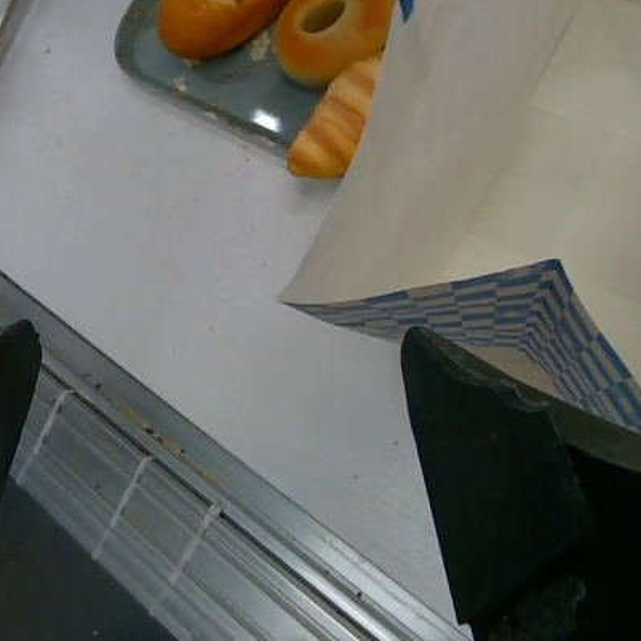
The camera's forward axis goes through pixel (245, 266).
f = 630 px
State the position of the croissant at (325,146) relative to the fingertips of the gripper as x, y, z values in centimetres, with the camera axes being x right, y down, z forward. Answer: (6.2, -10.0, 28.2)
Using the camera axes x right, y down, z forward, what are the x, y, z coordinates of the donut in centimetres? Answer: (6.6, -17.7, 45.6)
